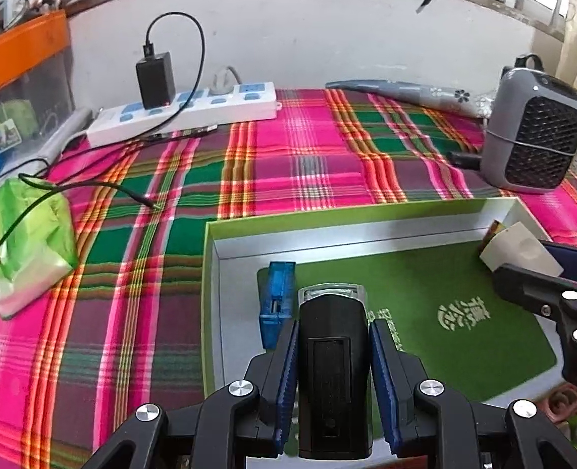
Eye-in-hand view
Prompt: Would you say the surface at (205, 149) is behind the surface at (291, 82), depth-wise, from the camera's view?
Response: no

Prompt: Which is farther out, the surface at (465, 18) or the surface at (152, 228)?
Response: the surface at (465, 18)

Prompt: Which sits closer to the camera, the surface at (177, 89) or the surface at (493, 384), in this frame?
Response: the surface at (493, 384)

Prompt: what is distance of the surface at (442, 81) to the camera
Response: around 21.8 inches

